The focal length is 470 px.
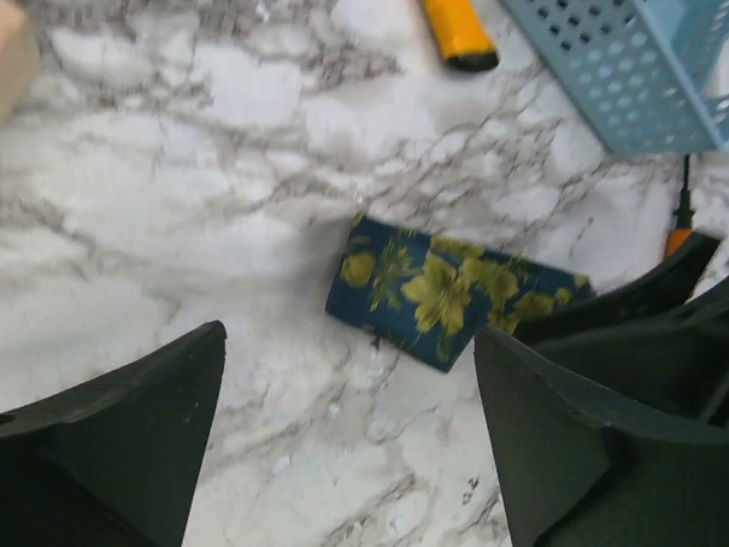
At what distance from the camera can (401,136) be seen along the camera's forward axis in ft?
0.967

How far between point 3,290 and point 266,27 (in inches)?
7.00

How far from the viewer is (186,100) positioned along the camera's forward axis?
23.1cm

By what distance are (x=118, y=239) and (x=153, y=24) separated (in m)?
0.103

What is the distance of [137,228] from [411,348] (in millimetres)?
146

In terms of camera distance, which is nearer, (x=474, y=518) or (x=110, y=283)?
(x=110, y=283)

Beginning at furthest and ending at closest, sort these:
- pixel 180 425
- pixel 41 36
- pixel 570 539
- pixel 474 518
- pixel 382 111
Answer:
pixel 474 518 > pixel 382 111 > pixel 41 36 > pixel 180 425 > pixel 570 539

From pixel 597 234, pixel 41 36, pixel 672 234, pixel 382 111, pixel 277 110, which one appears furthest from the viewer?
pixel 672 234

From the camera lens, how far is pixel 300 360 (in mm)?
266

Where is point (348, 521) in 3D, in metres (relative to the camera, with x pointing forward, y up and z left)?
(0.286, -0.151, 0.010)

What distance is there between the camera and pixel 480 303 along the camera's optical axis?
0.258 meters

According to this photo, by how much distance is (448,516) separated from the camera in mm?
326

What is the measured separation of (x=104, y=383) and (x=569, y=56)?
1.189 ft

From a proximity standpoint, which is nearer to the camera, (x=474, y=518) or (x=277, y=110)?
(x=277, y=110)

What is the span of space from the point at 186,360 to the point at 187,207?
0.442 ft

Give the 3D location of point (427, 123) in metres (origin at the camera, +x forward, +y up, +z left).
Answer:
(0.304, 0.097, -0.040)

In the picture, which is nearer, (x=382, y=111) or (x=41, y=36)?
(x=41, y=36)

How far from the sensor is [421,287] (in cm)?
23.2

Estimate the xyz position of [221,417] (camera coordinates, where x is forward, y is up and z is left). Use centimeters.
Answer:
(24.5, -7.5, 7.4)

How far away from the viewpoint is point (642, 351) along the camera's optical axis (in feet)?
0.686

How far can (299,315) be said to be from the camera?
0.265 meters

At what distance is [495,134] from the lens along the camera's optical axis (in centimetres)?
33.5

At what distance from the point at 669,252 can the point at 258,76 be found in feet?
1.348
